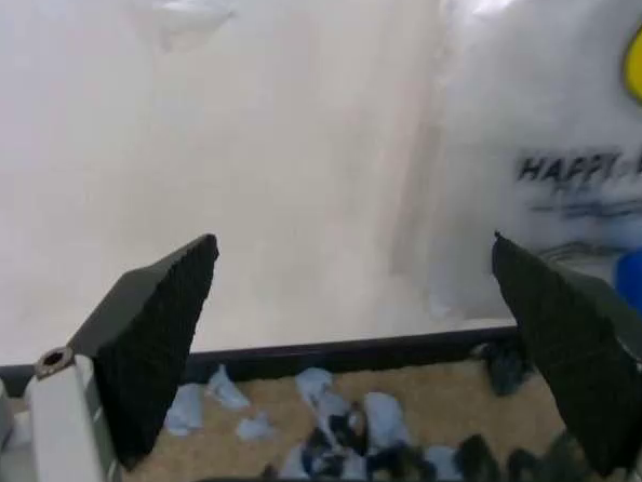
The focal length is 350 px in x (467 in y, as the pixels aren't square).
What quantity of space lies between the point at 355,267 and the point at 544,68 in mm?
234

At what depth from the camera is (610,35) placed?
21.6 centimetres

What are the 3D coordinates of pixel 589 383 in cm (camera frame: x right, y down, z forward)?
(6.5, 2.6, 8.3)

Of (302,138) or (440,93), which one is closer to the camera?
(440,93)

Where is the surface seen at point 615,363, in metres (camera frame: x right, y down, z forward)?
(0.065, 0.020, 0.076)

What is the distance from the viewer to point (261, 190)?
33.9cm

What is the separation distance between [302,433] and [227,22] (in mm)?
367

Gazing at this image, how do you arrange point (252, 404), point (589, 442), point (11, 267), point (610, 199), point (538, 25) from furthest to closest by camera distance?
point (252, 404) → point (11, 267) → point (610, 199) → point (538, 25) → point (589, 442)

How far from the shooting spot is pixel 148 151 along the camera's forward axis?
30.7cm

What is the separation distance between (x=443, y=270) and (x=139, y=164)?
275 millimetres

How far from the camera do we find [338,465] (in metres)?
0.43

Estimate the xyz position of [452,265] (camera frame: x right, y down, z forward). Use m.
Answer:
(0.110, 0.015, 0.291)

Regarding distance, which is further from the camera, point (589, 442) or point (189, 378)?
point (189, 378)

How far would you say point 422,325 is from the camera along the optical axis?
473mm

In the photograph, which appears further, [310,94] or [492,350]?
[492,350]

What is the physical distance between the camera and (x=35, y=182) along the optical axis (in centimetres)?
31.2

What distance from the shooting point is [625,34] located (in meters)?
0.21

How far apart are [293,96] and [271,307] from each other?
20.7 cm

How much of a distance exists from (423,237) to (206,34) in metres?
0.20

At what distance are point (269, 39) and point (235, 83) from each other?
0.129 ft

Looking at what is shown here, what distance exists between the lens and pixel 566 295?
91mm

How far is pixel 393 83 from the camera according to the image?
0.29 meters

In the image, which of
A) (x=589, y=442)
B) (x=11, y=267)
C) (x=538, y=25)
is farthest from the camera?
(x=11, y=267)
